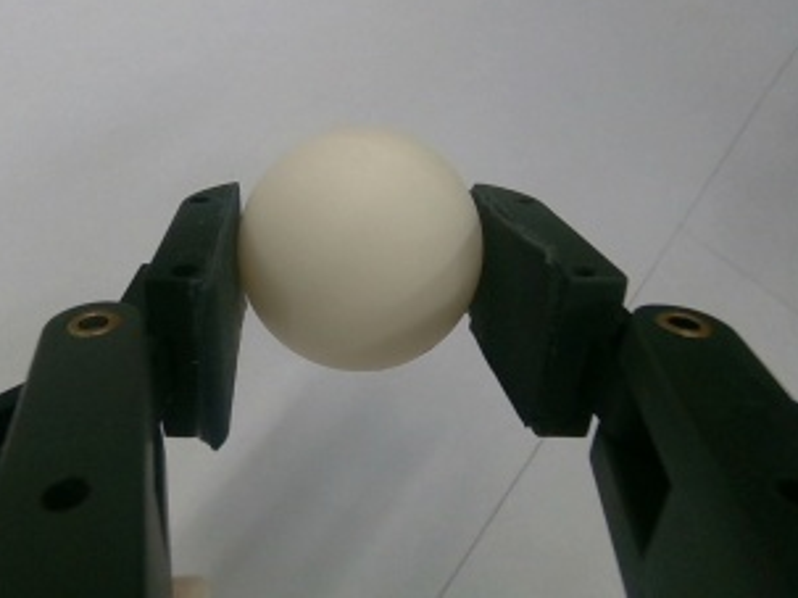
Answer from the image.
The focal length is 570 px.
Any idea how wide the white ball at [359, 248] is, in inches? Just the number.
1.7

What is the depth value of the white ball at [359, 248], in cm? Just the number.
9.7

